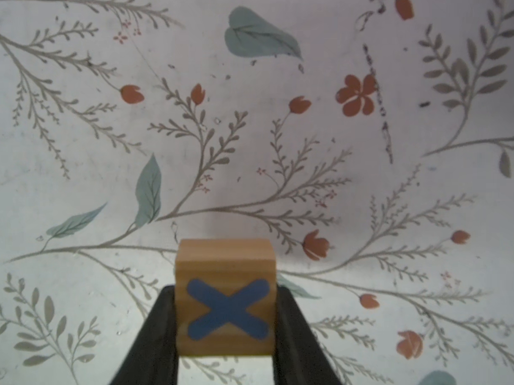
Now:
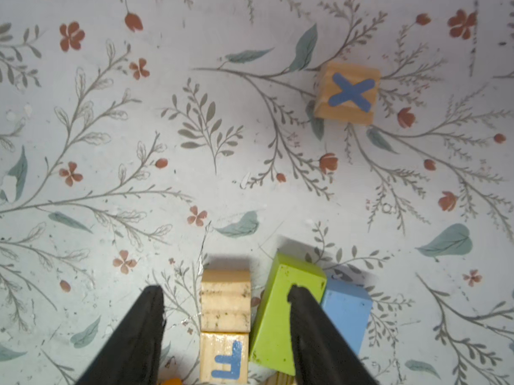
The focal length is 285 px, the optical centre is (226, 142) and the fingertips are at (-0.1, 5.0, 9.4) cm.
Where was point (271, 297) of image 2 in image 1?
out of view
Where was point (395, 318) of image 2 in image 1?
out of view
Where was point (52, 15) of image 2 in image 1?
out of view
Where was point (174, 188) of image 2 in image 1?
out of view
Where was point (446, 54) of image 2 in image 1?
[346, 143]
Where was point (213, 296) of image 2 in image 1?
out of view
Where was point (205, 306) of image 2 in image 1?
out of view
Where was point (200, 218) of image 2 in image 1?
out of view
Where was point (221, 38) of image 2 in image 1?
[34, 210]
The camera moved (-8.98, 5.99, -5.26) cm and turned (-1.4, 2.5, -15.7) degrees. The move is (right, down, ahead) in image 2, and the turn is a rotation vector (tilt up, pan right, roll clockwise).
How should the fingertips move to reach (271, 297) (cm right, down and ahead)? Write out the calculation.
In image 1: out of view, so can't triangulate
Depth ≈ 16.9 cm
Right of the camera ≈ 2.7 cm
Down from the camera ≈ 8.6 cm
From the fingertips = (right, down, depth) − fingertips = (2.7, 8.6, 16.9) − (-0.1, 5.0, 9.4) = (2.8, 3.6, 7.5) cm
If I closed now, would that point be between the fingertips? no
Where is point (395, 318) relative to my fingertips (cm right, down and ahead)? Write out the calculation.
In image 1: out of view, so can't triangulate
Depth ≈ 18.3 cm
Right of the camera ≈ 10.9 cm
Down from the camera ≈ 10.7 cm
From the fingertips = (right, down, depth) − fingertips = (10.9, 10.7, 18.3) − (-0.1, 5.0, 9.4) = (11.0, 5.7, 8.9) cm
If I closed now, would that point be between the fingertips? no
